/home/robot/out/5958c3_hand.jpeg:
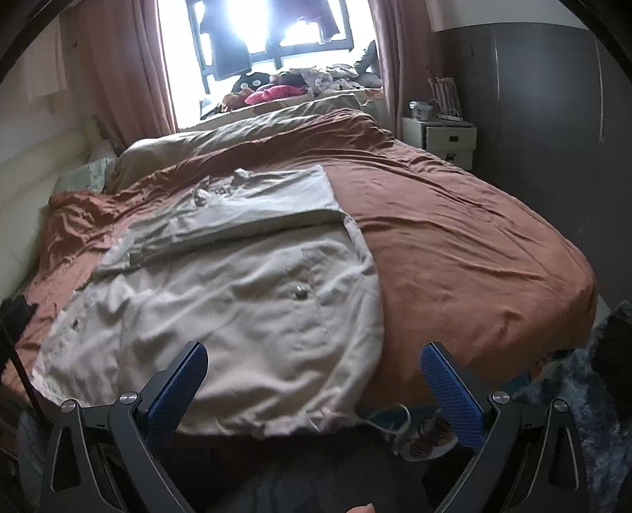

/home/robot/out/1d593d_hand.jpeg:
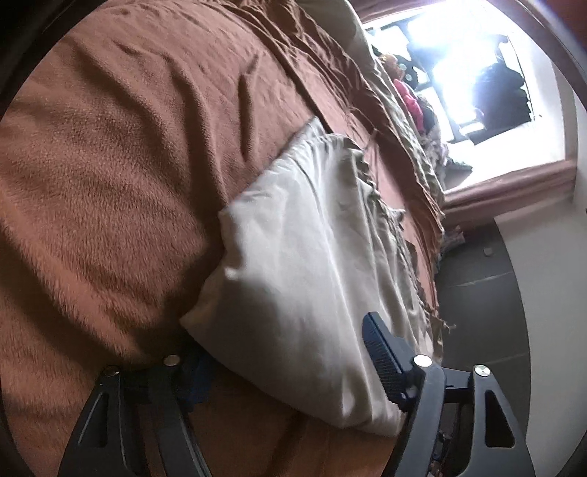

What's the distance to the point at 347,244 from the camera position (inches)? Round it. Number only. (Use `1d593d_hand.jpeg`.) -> 8
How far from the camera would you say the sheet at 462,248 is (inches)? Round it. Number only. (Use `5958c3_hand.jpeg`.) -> 14
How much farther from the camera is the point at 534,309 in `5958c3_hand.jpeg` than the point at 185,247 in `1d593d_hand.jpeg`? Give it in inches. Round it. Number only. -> 6
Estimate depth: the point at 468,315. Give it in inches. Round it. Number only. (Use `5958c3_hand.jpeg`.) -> 10
